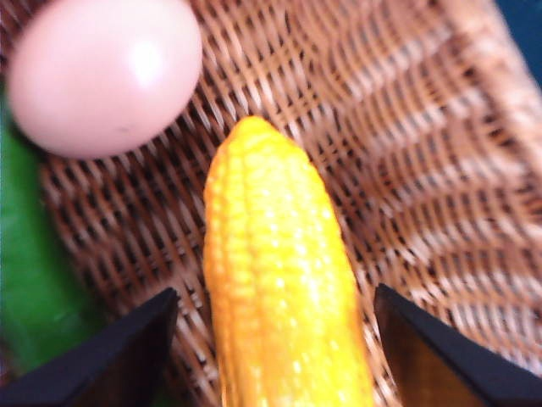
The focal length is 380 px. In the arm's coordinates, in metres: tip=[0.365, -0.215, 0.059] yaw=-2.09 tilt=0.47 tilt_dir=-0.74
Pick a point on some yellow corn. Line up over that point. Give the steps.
Yellow corn: at (279, 281)
Going straight down, the gripper lands at: (280, 296)
Gap right in the picture ~ -0.003 m
Gap up in the picture ~ 0.007 m
Picture right, in the arm's axes = (cos(yaw), sin(yaw)) = (cos(-2.09), sin(-2.09)) = (-0.496, -0.868)
Picture up, in the arm's axes = (-sin(yaw), cos(yaw)) = (0.868, -0.496)
Move = gap right * picture right + gap up * picture up = -0.003 * (-0.496, -0.868) + 0.007 * (0.868, -0.496) = (0.008, -0.001) m
Target = tip + move = (0.365, -0.215) + (0.008, -0.001) = (0.373, -0.216) m
Distance to move = sqrt(0.008**2 + (-0.001)**2) = 0.008 m
Lined up to begin with (within 0.02 m)? 0.008 < 0.02, so yes
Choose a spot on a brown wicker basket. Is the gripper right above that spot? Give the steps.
Brown wicker basket: at (423, 153)
Going straight down, the gripper lands at: (280, 296)
Gap right in the picture ~ 0.049 m
Gap up in the picture ~ 0.048 m
Picture right, in the arm's axes = (cos(yaw), sin(yaw)) = (cos(-2.09), sin(-2.09)) = (-0.496, -0.868)
Picture up, in the arm's axes = (-sin(yaw), cos(yaw)) = (0.868, -0.496)
Move = gap right * picture right + gap up * picture up = 0.049 * (-0.496, -0.868) + 0.048 * (0.868, -0.496) = (0.017, -0.066) m
Target = tip + move = (0.365, -0.215) + (0.017, -0.066) = (0.382, -0.281) m
Distance to move = sqrt(0.017**2 + (-0.066)**2) = 0.068 m
Lined up (within 0.02 m)? 0.068 >= 0.02, so no
